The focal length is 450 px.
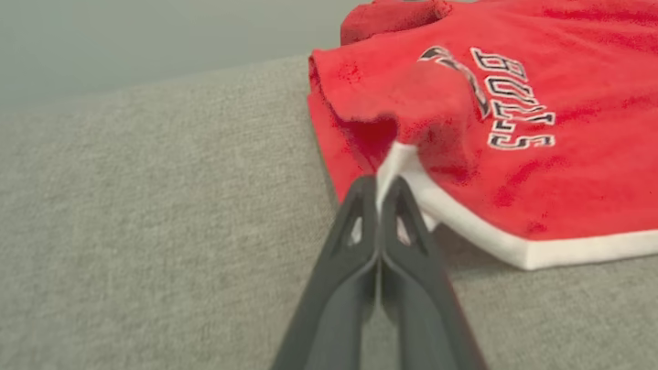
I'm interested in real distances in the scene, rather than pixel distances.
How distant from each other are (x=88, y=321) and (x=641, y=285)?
15.2 centimetres

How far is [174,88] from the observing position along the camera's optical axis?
0.21 metres

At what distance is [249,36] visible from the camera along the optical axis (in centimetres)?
50.8

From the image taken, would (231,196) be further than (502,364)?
Yes

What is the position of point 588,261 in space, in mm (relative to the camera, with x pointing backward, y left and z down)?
(-124, -75, 22)

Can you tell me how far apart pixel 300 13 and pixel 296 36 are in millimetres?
27

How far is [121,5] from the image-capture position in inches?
17.93

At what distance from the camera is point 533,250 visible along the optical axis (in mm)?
124

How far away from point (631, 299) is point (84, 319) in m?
0.15

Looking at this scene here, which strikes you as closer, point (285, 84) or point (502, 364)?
point (502, 364)

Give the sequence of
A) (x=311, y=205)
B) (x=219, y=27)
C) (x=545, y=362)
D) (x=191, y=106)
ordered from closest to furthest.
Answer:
(x=545, y=362)
(x=311, y=205)
(x=191, y=106)
(x=219, y=27)

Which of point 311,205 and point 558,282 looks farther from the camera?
point 311,205

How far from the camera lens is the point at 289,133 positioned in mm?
177

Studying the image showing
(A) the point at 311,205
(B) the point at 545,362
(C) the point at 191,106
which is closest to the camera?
(B) the point at 545,362

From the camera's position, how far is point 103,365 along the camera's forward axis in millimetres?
118

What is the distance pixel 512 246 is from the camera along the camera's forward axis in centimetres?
12.4

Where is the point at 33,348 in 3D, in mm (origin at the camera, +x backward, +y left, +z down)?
(-122, 77, 43)

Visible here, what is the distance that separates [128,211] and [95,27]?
390 mm

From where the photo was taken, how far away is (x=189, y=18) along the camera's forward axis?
0.48m

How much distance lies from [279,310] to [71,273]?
0.212 ft

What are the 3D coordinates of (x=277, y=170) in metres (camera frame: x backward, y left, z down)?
(-0.162, 0.018, -0.005)

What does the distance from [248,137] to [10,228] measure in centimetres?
8.3

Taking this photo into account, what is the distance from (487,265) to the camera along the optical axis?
130 millimetres
